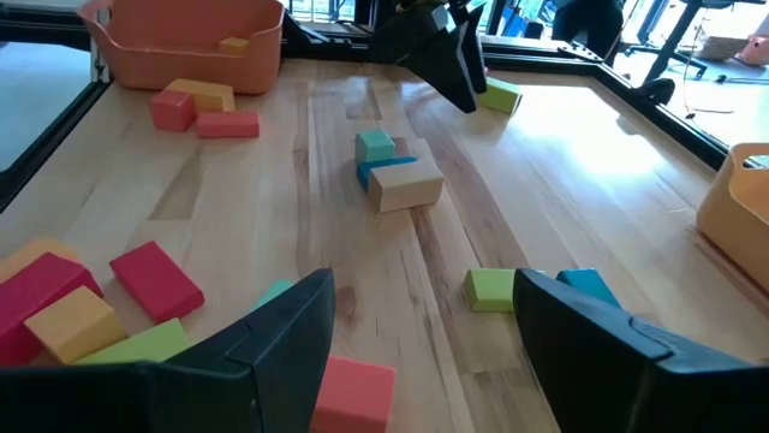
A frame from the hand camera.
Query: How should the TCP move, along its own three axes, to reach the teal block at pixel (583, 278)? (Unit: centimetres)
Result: The fingertips will meet the teal block at pixel (583, 278) after a gripper-frame move of 12.3 centimetres right, 8.2 centimetres down and 14.8 centimetres forward.
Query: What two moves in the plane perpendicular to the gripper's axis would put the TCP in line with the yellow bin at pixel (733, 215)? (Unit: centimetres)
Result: It's 28.8 centimetres right and 6.3 centimetres down in the gripper's frame.
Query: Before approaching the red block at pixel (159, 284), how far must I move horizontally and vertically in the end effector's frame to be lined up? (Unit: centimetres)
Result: The in-plane displacement from the gripper axis to the red block at pixel (159, 284) amounts to 15.8 centimetres left and 7.0 centimetres down.
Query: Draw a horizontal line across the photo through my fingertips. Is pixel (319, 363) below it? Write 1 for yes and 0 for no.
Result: 1.
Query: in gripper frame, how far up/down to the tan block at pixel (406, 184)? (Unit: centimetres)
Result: For the arm to point straight at the tan block at pixel (406, 184), its up/down shift in the end effector's frame is 3.6 centimetres down.
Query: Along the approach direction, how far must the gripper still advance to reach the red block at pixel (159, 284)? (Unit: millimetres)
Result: 119 millimetres forward.
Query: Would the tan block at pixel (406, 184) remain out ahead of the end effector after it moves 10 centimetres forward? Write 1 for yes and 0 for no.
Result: 1
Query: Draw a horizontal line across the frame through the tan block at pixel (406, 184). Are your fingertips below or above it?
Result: In the frame, the fingertips are below the tan block at pixel (406, 184).
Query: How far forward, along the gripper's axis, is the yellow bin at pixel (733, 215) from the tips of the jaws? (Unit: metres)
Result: 0.225 metres forward.
